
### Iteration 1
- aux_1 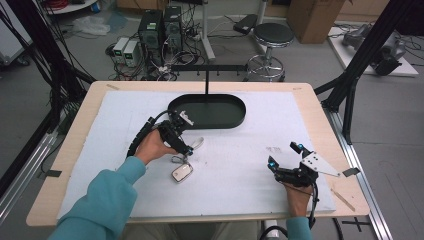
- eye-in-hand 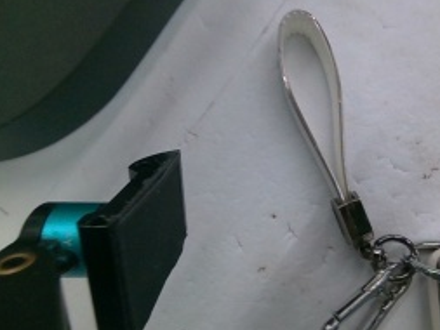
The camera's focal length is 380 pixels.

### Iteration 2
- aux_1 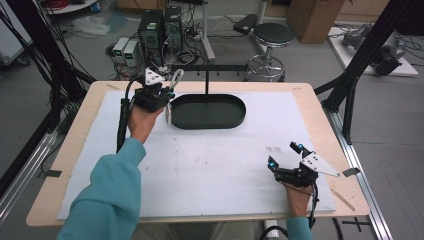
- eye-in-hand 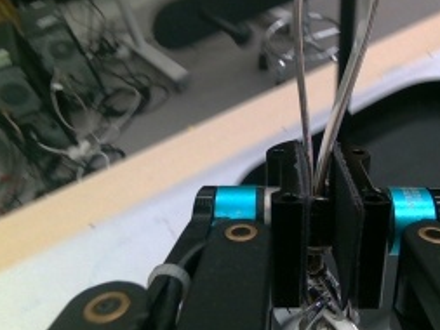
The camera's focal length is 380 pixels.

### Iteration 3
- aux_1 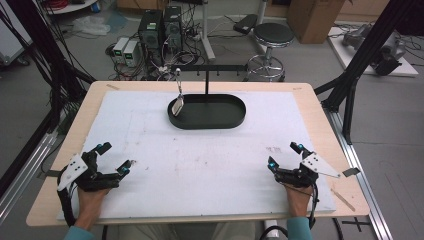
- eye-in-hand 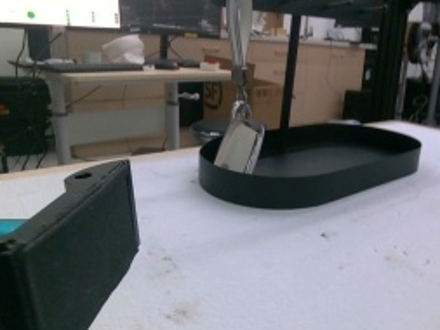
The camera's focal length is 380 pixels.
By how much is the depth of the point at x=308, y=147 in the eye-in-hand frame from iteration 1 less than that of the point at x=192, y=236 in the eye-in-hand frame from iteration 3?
13.2 centimeters

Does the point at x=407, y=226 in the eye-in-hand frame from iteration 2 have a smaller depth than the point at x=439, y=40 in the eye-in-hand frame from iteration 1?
Yes

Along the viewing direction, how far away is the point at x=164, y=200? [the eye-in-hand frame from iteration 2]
35.0 centimeters

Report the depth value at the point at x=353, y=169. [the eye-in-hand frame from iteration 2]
8.5 centimeters

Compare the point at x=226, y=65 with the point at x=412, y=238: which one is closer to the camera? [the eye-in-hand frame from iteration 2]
The point at x=412, y=238

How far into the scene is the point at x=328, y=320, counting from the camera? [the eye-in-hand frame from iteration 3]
19.2 centimeters

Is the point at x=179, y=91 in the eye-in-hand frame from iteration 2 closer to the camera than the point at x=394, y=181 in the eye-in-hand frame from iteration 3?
No

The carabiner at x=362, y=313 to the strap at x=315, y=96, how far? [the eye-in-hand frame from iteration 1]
8.7 centimeters

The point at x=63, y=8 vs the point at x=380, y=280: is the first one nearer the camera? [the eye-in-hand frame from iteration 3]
No

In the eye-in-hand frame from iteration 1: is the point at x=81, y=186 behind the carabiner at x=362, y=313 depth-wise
Yes

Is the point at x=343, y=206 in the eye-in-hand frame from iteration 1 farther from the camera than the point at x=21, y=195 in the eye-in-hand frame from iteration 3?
No

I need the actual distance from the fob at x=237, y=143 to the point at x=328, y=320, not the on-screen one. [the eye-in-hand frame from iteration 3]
19.8 centimeters

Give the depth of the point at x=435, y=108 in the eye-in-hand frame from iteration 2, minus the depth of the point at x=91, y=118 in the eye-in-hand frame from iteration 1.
17.9 centimeters

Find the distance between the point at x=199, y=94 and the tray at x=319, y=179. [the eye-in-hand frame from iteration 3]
218.8 centimeters

